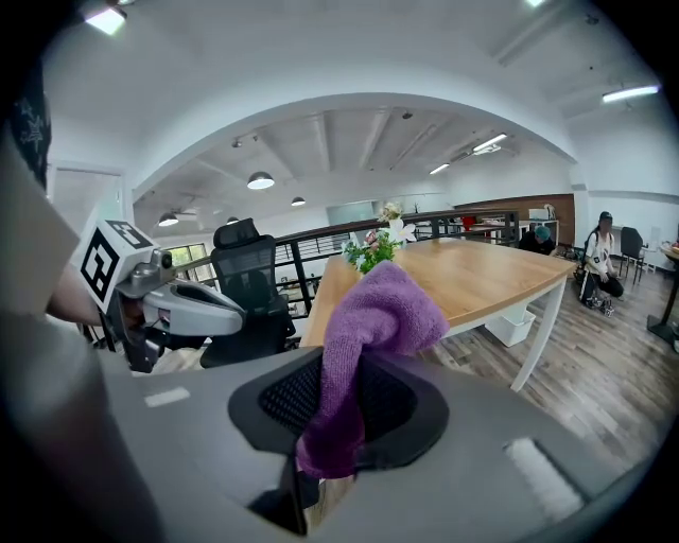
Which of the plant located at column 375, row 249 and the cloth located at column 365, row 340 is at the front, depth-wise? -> the cloth
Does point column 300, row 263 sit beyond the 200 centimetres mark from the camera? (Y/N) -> N
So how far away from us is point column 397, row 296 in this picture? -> 10 centimetres
